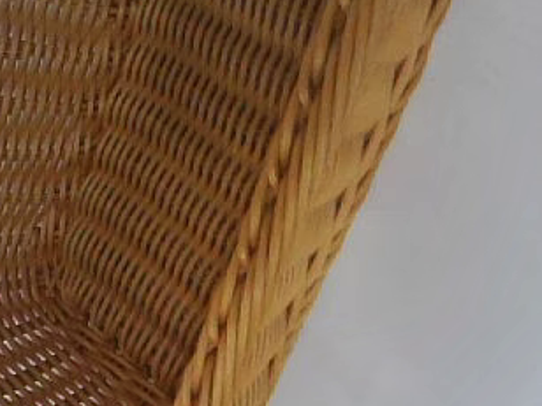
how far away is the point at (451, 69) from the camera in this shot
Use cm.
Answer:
27.9 centimetres
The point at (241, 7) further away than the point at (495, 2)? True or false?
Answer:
True
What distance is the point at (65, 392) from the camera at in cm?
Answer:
35.5 centimetres
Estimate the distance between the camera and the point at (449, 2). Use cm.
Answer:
26.5 centimetres
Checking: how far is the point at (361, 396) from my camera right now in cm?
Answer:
30.5 centimetres
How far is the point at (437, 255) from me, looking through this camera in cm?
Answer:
28.5 centimetres
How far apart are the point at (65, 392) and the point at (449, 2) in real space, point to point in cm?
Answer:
21.2 centimetres
